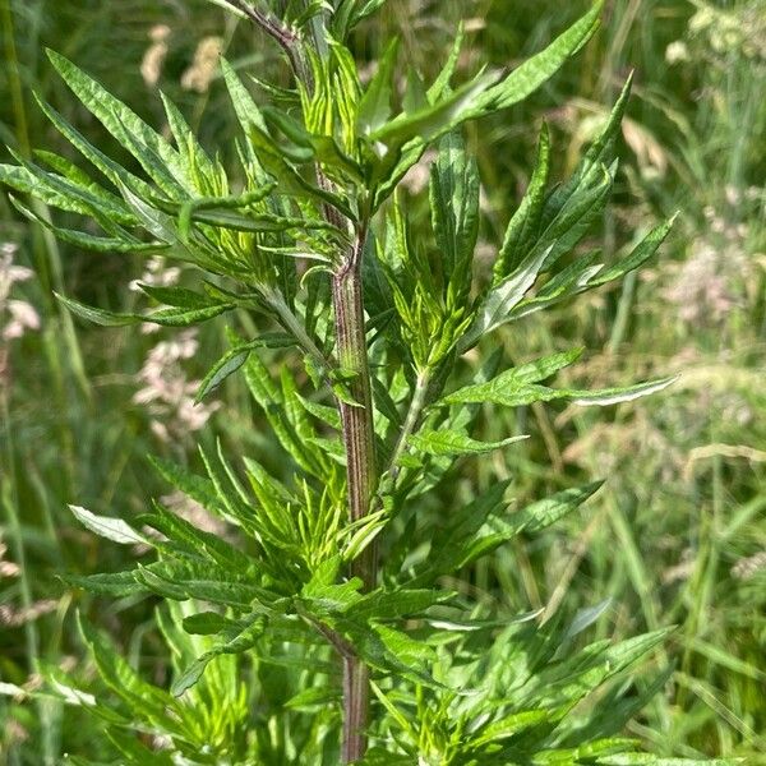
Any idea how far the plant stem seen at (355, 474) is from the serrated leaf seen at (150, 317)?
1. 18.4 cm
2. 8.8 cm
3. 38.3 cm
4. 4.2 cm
2
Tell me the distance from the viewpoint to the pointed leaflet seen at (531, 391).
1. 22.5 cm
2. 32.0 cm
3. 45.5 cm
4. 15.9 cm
3
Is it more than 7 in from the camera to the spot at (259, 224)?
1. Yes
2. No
1
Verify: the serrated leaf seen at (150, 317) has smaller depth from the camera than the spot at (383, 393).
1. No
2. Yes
2
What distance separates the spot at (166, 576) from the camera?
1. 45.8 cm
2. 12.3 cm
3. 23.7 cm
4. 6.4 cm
1
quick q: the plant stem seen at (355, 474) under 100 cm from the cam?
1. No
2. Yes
2
